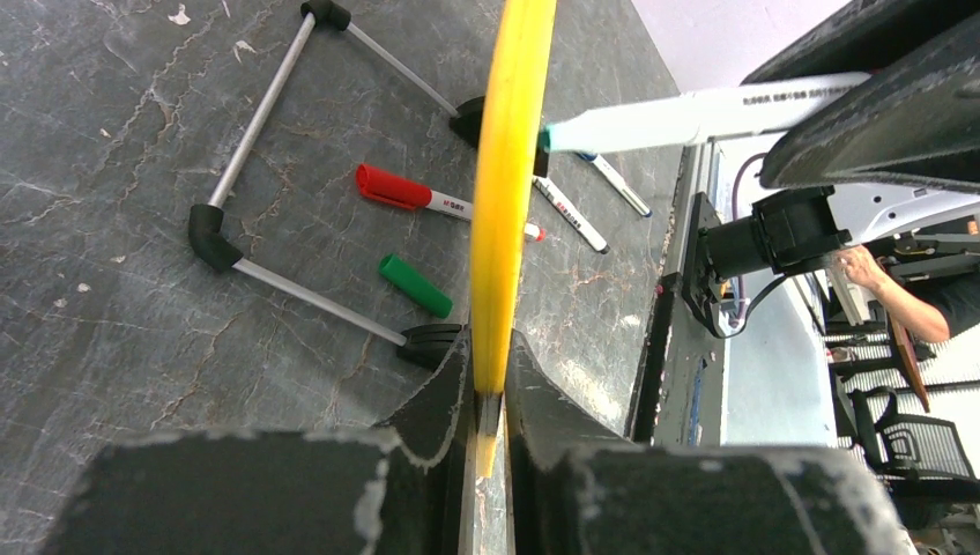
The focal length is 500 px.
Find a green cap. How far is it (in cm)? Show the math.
Pixel: (396, 271)
Opposite edges: (382, 259), (449, 313)
Size in pixels = sqrt((449 - 382)^2 + (313 - 259)^2) = 86 px
Actual size ≈ 4.5 cm
Distance from the camera = focal length * actual size / size in pixels = 500 * 4.5 / 86 = 26.2 cm
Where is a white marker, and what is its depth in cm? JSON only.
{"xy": [556, 197], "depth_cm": 37.4}
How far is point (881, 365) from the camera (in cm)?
338.6
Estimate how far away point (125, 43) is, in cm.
18.3
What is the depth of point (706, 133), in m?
0.096
